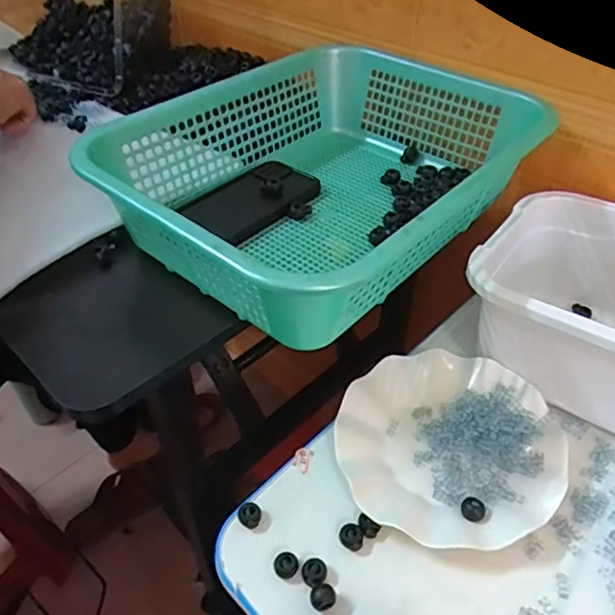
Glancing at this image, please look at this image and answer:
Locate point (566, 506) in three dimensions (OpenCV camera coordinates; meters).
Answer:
(0.207, 0.159, 0.435)

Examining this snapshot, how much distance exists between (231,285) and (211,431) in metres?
0.259

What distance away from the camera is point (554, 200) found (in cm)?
54.2

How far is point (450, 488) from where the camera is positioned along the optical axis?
440mm

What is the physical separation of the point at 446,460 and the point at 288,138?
40.3 centimetres

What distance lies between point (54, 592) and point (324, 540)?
0.837 m

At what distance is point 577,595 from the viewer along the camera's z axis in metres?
0.381

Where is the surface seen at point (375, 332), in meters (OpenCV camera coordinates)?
(0.092, 0.034, 0.737)

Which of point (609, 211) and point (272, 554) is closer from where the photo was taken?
point (272, 554)

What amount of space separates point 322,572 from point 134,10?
731mm

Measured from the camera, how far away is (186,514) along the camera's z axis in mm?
622

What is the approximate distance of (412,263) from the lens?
0.459 meters

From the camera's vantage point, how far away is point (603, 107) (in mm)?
527

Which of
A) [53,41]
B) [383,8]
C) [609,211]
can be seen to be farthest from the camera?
[53,41]

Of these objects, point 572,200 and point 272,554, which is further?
point 572,200

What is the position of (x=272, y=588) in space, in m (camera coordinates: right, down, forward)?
(-0.025, 0.201, 0.389)

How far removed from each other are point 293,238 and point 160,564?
814mm

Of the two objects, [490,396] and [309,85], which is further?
[309,85]

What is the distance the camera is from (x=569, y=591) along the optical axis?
15.17 inches

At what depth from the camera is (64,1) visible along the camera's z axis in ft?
2.789

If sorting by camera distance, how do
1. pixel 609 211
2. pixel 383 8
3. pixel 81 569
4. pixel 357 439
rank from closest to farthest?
1. pixel 357 439
2. pixel 609 211
3. pixel 383 8
4. pixel 81 569

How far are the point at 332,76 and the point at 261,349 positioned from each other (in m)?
0.337

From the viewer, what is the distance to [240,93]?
0.575 m
